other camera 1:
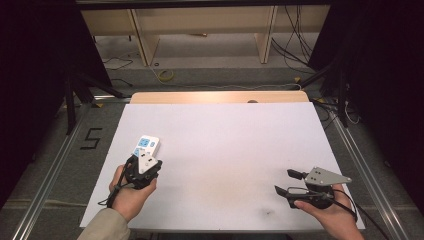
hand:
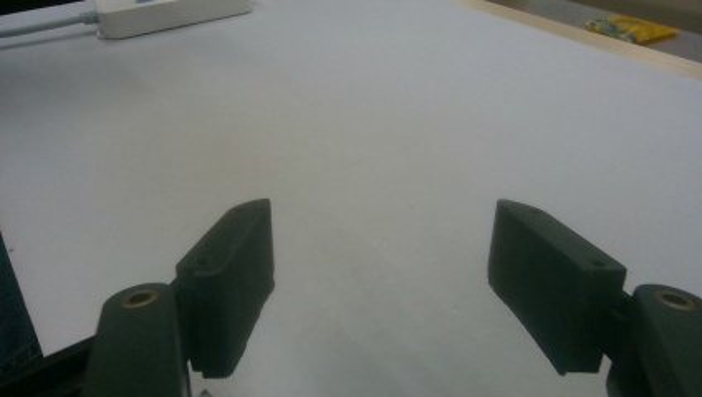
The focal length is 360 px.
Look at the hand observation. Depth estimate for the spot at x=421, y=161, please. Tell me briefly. Estimated at 24.6 centimeters.
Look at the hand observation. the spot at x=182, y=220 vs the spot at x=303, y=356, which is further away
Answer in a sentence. My answer is the spot at x=182, y=220.
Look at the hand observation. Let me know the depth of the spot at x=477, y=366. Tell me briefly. 15.7 centimeters.
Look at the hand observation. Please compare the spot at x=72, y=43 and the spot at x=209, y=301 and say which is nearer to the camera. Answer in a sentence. The spot at x=209, y=301 is the nearer one.
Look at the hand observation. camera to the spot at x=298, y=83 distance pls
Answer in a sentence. Its depth is about 31.0 centimeters.
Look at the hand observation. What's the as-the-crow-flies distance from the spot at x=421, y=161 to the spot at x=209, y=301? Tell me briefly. Approximately 19.9 centimeters.
